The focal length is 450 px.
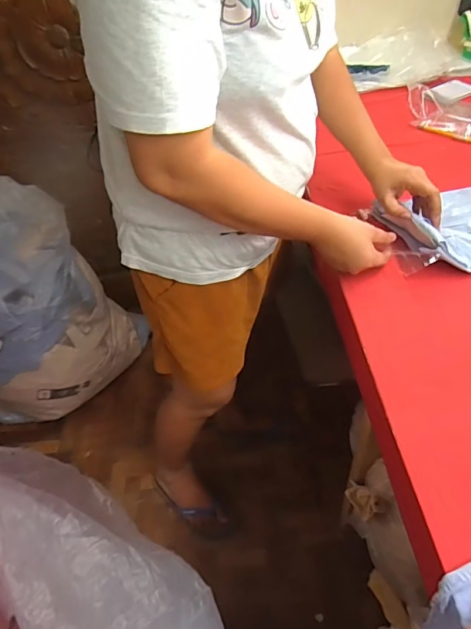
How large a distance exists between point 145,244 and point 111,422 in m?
1.011

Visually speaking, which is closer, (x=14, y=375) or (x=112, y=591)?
(x=112, y=591)

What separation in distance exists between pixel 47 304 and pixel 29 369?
21.5 centimetres

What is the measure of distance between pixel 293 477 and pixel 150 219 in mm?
990

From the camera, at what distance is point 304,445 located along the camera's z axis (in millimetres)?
1442

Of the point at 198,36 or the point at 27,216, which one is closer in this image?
the point at 198,36

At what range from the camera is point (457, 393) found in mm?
576

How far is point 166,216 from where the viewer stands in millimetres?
693

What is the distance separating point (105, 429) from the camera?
156.6 centimetres

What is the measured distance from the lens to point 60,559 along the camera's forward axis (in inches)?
29.31

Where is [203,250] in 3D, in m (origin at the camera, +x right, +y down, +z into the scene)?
(-0.052, -0.105, 0.733)

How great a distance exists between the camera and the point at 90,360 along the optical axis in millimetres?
1494

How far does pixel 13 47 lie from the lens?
1.208 meters

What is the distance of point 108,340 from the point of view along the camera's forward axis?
1547 millimetres

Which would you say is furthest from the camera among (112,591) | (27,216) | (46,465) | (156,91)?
(27,216)

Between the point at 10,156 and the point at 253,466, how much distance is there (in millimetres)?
1227

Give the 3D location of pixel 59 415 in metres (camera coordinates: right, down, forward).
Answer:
(-0.583, 0.335, 1.519)

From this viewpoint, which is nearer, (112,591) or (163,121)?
(163,121)

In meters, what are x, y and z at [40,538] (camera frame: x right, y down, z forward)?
(-0.313, 0.359, 0.744)

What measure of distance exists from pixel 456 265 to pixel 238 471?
0.946 m

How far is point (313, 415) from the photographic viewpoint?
59.05 inches

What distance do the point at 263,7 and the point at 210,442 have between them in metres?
1.189

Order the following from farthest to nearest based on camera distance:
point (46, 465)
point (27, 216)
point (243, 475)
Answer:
1. point (243, 475)
2. point (27, 216)
3. point (46, 465)
